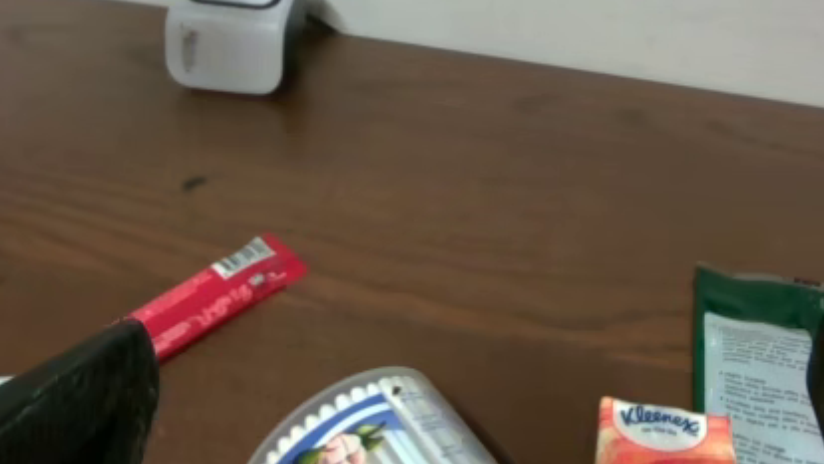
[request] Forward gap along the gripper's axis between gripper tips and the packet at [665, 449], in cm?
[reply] 9.8 centimetres in the pointing direction.
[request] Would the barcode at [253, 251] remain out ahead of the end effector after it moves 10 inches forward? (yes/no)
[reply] no
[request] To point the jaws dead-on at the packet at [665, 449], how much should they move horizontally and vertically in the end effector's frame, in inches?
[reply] The in-plane displacement from the gripper axis to the packet at [665, 449] amounts to 2.8 inches right and 5.2 inches down.
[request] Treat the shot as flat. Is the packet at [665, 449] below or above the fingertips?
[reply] The packet at [665, 449] appears below the fingertips in the shot.
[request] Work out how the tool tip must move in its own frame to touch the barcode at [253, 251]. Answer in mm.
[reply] Move the gripper 116 millimetres left, 124 millimetres down and 211 millimetres forward.
